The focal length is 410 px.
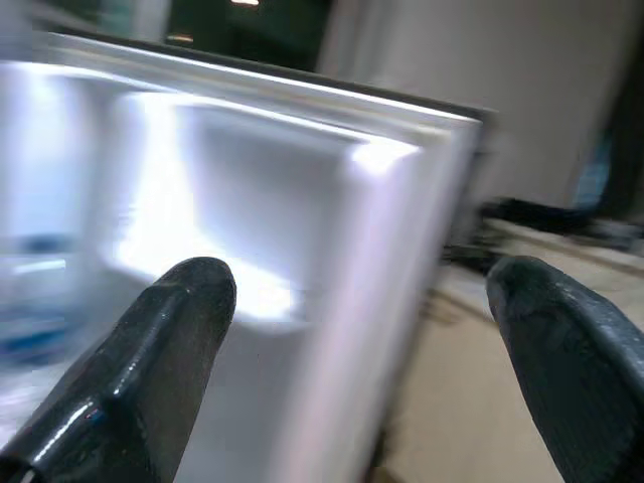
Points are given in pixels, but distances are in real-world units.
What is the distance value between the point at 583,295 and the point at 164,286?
0.258ft

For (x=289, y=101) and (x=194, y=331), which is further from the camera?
(x=289, y=101)

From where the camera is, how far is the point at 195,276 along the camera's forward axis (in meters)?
0.085

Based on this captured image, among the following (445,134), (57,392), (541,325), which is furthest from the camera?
(445,134)

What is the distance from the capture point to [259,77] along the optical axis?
337 millimetres

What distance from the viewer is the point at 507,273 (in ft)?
0.313

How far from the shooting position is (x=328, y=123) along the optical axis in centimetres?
32.8

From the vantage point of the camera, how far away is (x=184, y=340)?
7.3cm

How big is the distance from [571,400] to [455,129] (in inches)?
10.41

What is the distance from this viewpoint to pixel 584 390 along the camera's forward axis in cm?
6.7

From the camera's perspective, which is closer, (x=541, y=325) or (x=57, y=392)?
(x=57, y=392)

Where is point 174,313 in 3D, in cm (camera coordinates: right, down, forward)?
(-2.7, 1.2, 7.2)

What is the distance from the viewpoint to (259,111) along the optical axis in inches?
13.60

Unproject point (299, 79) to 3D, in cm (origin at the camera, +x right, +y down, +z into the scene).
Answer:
(-2.1, -13.2, 32.9)

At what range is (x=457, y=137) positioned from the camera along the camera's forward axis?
11.93 inches

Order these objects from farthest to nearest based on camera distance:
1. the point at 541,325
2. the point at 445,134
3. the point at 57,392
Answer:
1. the point at 445,134
2. the point at 541,325
3. the point at 57,392

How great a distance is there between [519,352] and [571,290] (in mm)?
18

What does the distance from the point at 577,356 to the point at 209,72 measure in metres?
0.359

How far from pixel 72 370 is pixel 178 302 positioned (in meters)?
0.020

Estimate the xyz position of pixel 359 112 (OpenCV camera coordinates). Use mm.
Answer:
(27, -102, 318)

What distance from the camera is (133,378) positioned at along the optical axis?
0.059 metres

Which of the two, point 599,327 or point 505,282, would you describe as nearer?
point 599,327
